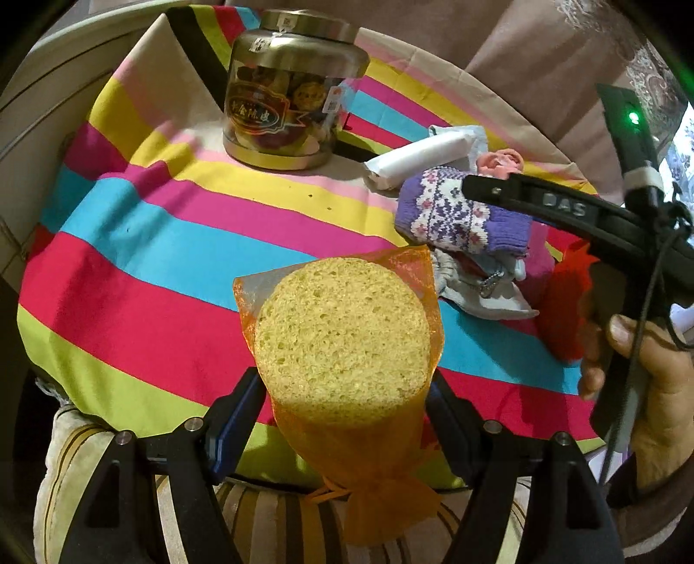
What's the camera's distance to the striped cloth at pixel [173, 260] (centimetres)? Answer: 17.2 centimetres.
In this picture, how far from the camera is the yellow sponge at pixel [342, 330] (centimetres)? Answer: 10.8 centimetres.
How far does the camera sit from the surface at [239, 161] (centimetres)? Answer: 24.5 centimetres.
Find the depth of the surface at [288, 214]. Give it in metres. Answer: 0.229 metres.
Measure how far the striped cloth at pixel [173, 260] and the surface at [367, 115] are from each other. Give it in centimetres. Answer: 39.7 centimetres.
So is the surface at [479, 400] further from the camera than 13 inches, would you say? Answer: No.
